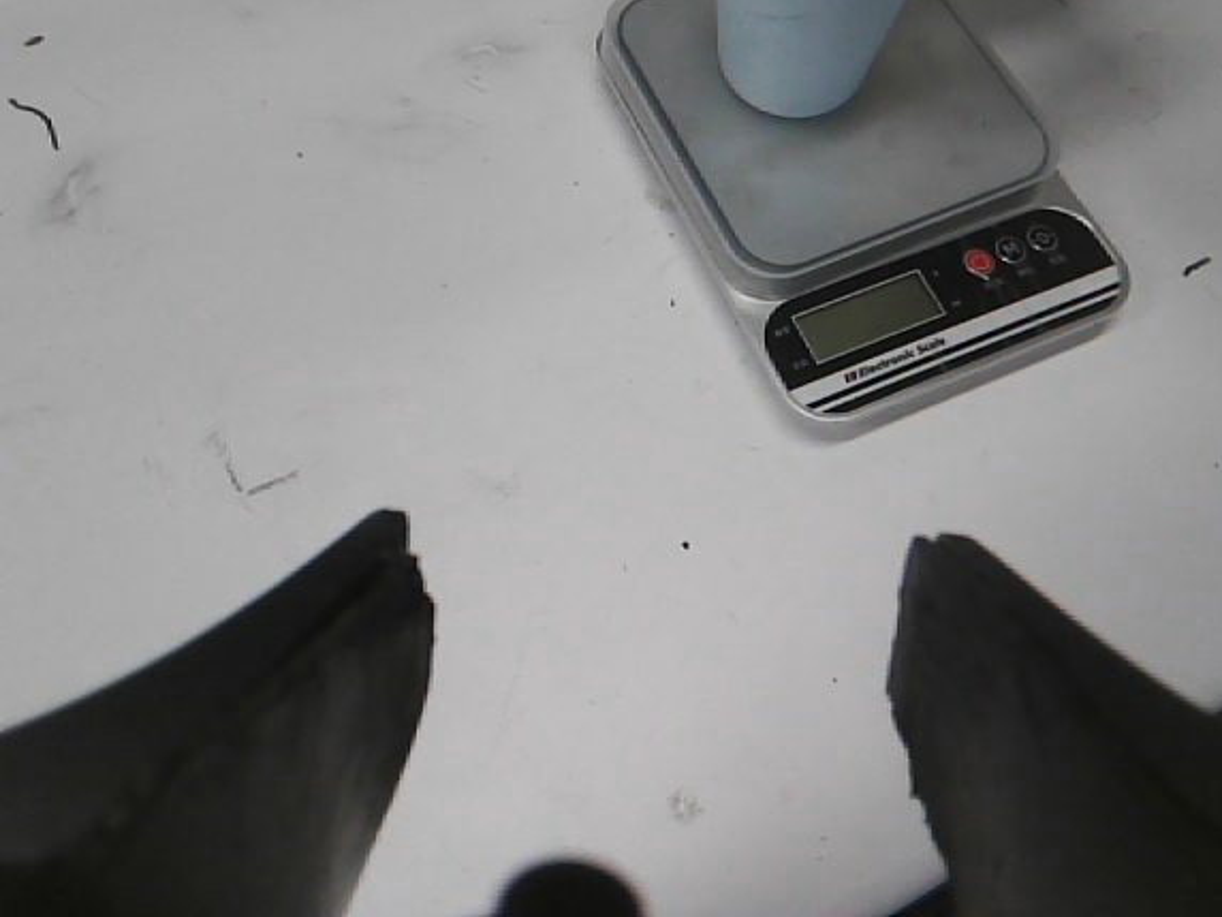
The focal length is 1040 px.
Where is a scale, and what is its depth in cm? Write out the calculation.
Pixel: (900, 244)
Edges: (700, 249), (1013, 82)
Apparent span = √((1013 − 700)² + (249 − 82)²) = 355 px
True span ≈ 14.5 cm
Depth = focal length × true span ÷ apparent span = 1040 × 14.5 ÷ 355 = 42.5 cm
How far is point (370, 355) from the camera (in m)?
0.385
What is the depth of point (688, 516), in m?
0.364
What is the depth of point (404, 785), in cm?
31.8
